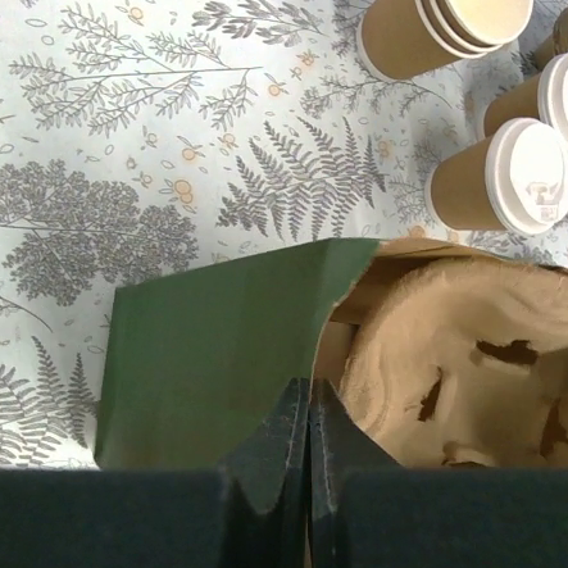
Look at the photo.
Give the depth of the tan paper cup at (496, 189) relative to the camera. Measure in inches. I'd estimate 16.1 inches.
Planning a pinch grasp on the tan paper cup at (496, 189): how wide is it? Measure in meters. Just about 0.108 meters.
